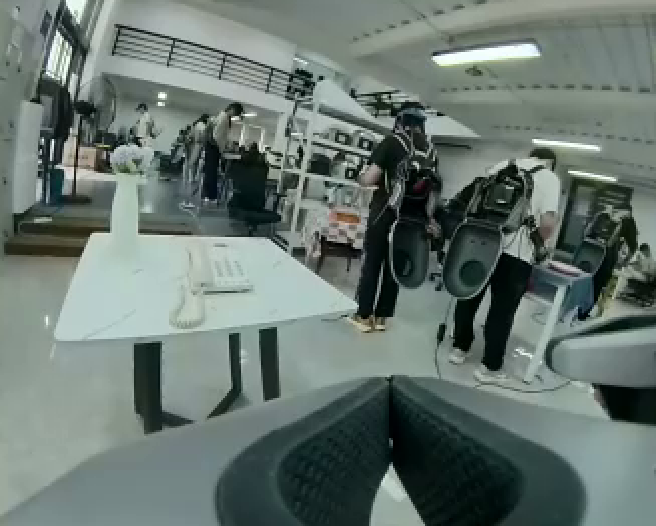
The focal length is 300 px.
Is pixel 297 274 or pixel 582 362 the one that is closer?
pixel 582 362

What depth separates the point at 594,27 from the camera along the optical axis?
5.047 ft

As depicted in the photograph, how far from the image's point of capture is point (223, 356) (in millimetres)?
1698

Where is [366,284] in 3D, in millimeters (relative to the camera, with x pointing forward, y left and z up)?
(2231, -277, -158)

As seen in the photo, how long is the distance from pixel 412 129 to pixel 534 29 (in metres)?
1.849

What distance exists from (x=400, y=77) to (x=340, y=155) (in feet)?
5.868

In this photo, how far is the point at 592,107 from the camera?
2921 mm

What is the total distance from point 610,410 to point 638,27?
3.262 m

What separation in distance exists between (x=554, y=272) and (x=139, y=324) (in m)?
2.081

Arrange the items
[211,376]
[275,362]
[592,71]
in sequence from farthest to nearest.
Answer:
[592,71] > [211,376] > [275,362]

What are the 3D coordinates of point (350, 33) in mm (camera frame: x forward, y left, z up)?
(3305, -175, 2957)

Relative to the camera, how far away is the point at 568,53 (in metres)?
2.090

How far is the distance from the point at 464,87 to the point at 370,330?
4197 millimetres

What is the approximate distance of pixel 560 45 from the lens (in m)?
2.029

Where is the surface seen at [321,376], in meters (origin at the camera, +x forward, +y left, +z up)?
(1.685, 0.046, -0.640)

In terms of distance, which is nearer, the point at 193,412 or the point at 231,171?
the point at 193,412

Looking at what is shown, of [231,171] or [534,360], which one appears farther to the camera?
[231,171]

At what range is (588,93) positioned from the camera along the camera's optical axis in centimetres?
263.8

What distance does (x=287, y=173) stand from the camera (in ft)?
12.903

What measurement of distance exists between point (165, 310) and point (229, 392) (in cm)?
89.3

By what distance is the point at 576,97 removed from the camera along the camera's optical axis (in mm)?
2797

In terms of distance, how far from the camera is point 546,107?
11.745ft

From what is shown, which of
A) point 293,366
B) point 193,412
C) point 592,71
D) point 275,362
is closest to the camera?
point 275,362
